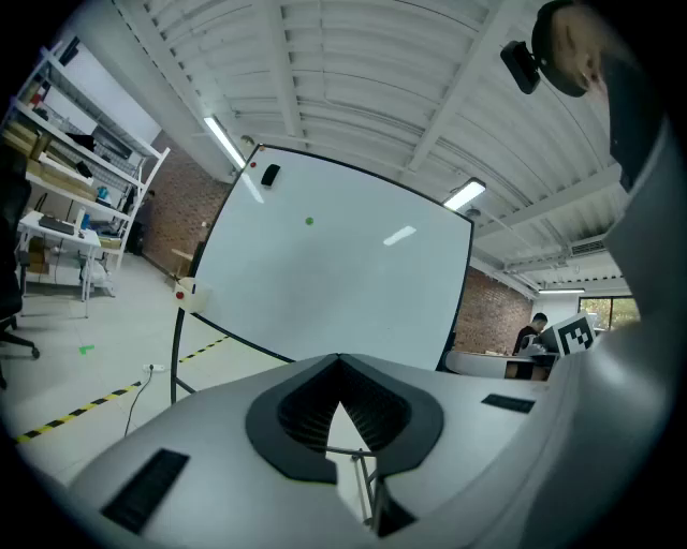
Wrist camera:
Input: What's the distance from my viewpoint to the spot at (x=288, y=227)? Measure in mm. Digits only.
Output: 639
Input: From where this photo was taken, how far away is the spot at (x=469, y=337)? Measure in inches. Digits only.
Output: 122.1
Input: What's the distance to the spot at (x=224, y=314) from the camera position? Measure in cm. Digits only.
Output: 58.7
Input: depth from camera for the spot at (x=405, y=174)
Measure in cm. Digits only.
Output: 201.4
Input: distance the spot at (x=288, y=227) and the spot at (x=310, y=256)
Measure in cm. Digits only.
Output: 15.7
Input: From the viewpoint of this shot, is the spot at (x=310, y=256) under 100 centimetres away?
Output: Yes.
